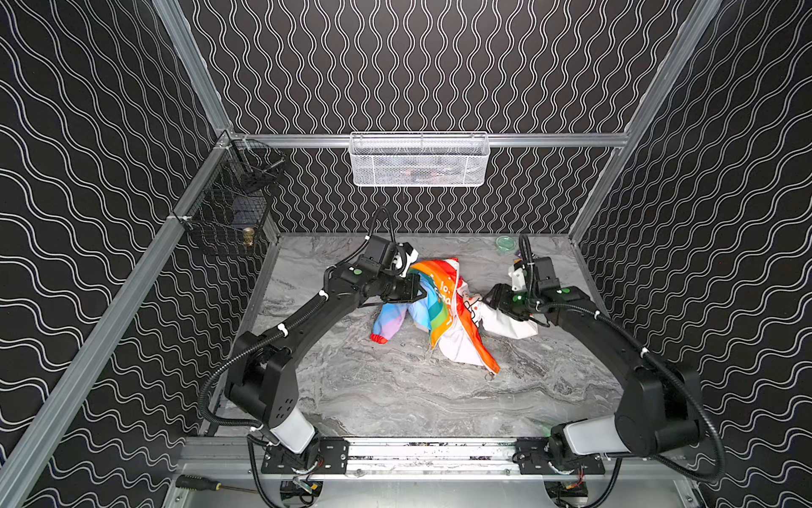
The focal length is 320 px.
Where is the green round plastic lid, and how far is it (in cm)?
(504, 242), 118.2 cm
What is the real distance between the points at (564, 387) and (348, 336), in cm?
62.9
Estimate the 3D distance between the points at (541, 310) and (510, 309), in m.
0.142
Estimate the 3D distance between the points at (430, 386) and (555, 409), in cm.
33.1
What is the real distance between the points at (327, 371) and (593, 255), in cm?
99.9
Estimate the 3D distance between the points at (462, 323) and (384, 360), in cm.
25.3
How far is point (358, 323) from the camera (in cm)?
99.1
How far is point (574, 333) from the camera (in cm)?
58.0
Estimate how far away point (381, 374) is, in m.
0.887
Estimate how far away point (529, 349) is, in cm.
93.3
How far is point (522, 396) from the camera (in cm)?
85.0
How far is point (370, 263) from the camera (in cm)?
65.5
